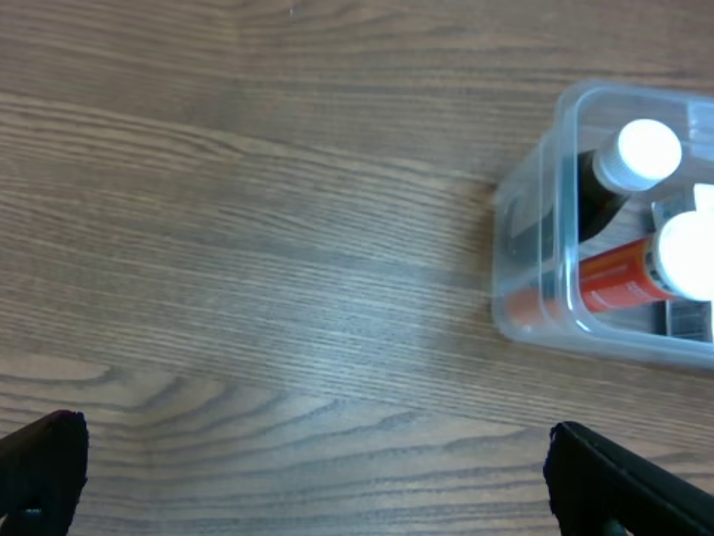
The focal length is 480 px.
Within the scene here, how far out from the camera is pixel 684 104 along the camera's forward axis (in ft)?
0.843

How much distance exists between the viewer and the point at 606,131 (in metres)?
0.270

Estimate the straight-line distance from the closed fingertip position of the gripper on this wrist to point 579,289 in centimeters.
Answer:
16.7

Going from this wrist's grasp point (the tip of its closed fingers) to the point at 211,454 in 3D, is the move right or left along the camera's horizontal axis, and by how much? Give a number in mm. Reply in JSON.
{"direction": "left", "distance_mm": 73}

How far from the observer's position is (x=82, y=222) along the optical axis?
0.284 meters

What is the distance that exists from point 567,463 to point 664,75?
40.2 cm

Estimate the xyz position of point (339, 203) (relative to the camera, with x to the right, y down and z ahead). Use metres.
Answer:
(-0.012, -0.042, 0.317)

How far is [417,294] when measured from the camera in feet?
1.024

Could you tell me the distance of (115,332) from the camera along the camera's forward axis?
0.273 m

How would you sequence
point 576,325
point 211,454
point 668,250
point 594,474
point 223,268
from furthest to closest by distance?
point 223,268 → point 211,454 → point 576,325 → point 668,250 → point 594,474

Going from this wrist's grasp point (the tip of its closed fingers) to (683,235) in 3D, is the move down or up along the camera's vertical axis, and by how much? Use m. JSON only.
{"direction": "up", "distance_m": 0.046}

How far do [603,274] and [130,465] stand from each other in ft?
0.854

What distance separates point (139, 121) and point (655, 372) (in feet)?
1.231

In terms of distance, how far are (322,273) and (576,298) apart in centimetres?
14.5

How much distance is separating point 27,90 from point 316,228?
21.0cm

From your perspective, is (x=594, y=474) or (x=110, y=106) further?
(x=110, y=106)

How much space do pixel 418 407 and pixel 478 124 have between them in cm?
20.0

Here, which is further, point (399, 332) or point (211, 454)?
point (399, 332)

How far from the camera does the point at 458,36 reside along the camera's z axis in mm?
366

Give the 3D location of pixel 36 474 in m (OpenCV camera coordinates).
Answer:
(-0.053, 0.034, 0.075)

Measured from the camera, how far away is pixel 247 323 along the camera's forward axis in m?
0.288

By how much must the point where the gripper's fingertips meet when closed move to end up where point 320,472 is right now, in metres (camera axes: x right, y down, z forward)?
(-0.012, 0.084, 0.181)

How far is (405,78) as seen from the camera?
34.9cm

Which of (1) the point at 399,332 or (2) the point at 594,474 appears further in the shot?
(1) the point at 399,332

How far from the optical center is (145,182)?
29.7cm

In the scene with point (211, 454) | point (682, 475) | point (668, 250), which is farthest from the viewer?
point (682, 475)

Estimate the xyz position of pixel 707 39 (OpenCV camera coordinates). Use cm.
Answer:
(27.8, -18.2, 40.7)
